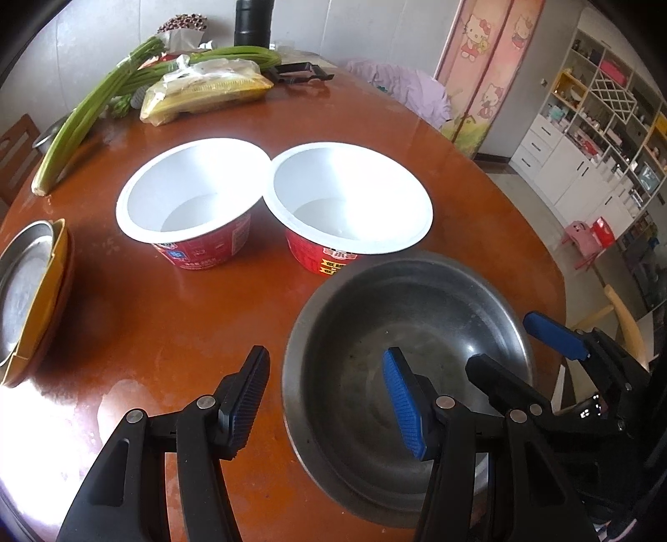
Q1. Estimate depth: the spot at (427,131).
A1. The spot at (427,131) sits 0.355 m from the camera.

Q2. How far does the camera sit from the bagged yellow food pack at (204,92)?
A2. In this image, the depth of the bagged yellow food pack at (204,92) is roughly 0.263 m.

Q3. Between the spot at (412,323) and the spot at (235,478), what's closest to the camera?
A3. Of the spot at (412,323) and the spot at (235,478), nearest the camera position is the spot at (235,478).

